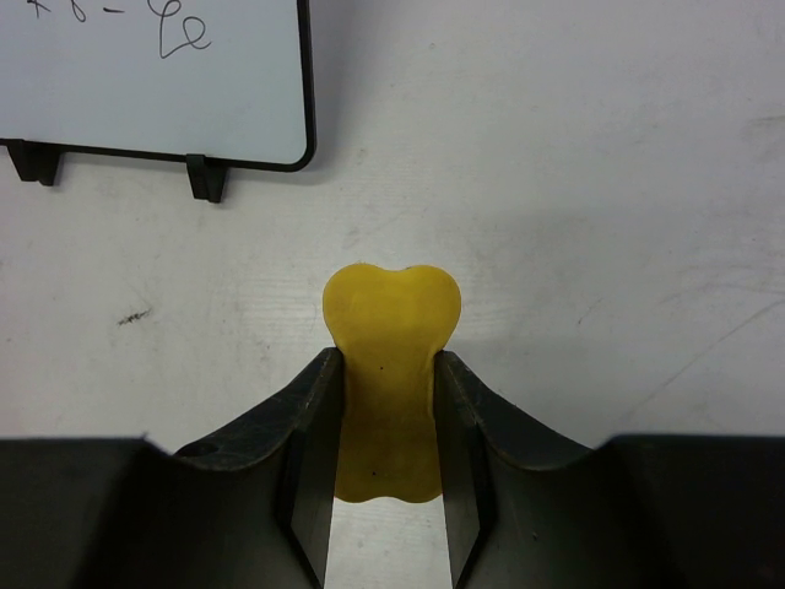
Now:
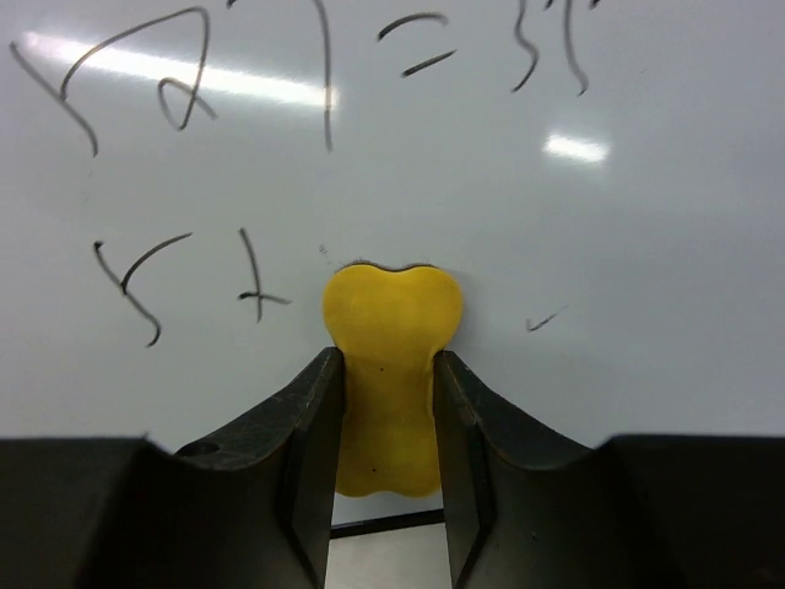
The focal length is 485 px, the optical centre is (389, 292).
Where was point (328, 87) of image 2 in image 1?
out of view
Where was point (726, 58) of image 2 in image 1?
out of view
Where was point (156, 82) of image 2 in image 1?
out of view
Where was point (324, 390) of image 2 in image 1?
on the gripper
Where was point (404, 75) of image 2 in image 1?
out of view
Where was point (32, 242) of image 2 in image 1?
out of view
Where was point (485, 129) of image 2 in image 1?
out of view
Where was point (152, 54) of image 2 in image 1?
out of view
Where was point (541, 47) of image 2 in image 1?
out of view
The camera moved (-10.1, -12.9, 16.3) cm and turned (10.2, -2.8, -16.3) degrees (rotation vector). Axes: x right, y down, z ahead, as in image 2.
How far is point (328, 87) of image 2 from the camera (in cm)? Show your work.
Same point in image 1: out of view, so can't triangulate
Depth by eye ≈ 13.9 cm
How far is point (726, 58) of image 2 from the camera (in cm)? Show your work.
Same point in image 1: out of view, so can't triangulate
Depth by eye ≈ 13.6 cm
